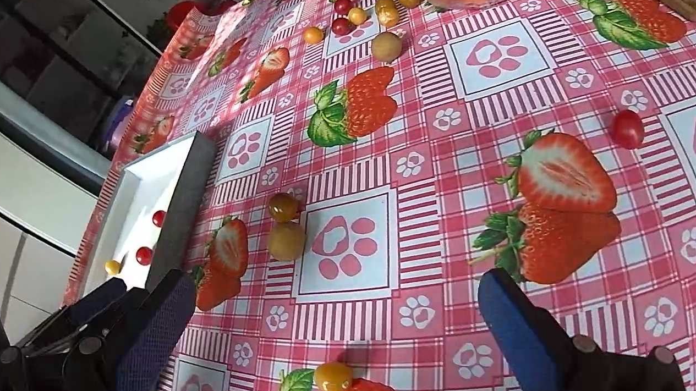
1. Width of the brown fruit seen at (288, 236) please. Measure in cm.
2.4 cm.
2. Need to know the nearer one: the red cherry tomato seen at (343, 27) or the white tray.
The red cherry tomato.
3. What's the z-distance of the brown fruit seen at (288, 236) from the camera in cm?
21.6 cm.
